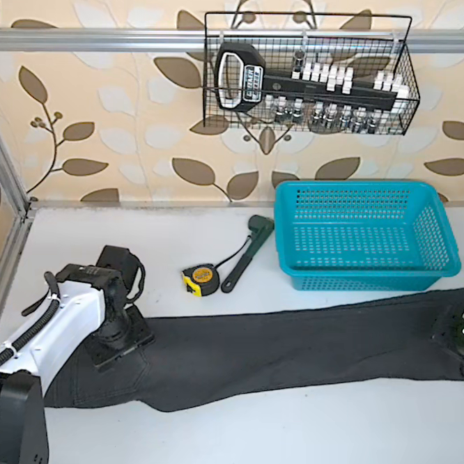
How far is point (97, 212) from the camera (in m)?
1.22
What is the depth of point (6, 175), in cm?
118.5
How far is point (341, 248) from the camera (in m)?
1.15
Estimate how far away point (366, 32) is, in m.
0.92
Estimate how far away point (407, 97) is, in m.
0.84
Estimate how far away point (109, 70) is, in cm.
99.6
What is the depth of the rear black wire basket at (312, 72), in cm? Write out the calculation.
Endpoints: (312, 13), (312, 131)
Physical size ≈ 21.4 cm
Apparent size = 131 − 13 = 118 px
Focal length ≈ 510 px
Distance from the camera = focal length × physical size / apparent size = 510 × 21.4 / 118 = 92.5 cm
